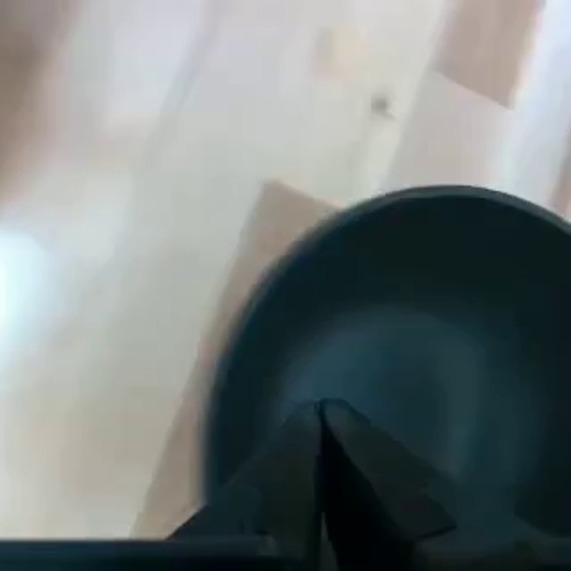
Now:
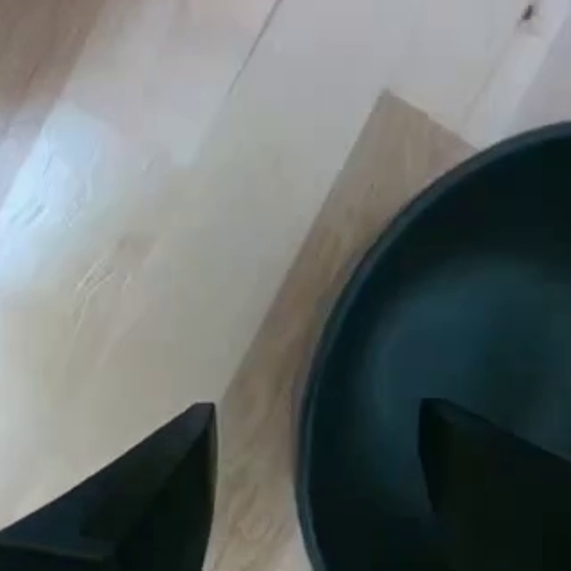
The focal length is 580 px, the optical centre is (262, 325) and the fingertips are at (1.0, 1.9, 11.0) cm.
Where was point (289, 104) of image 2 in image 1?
[186, 201]
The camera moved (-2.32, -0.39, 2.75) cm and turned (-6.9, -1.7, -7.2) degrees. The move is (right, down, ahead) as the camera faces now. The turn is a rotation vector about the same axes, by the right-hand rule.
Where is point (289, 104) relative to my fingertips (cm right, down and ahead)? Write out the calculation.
Same point in image 1: (186, 201)
Lens distortion: small
Without the rotation = (186, 201) rotated by (6.9, 1.7, 7.2) degrees = (222, 118)
Shift in x = 222 - 289 = -67 px
Pixels from centre = 222 - 262 = -40 px
Depth = (focal length * move right - pixels from centre * move ahead) / shift = (580 * (-2.32) - (-40) * 2.75) / (-67) = (-1345.6 - (-110)) / (-67) = -1235.6 / (-67) = 18.4 cm
Right of the camera = (x - centre x) * depth / focal length = (289 - 262) * 18.4 / 580 = 0.9 cm
Down from the camera = (y - centre y) * depth / focal length = (104 - 325) * 18.4 / 580 = -7.0 cm
From the fingertips = (right, down, depth) - fingertips = (0.9, -7.0, 18.4) - (1.0, 1.9, 11.0) = (-0.1, -8.9, 7.4) cm
Between the fingers? no
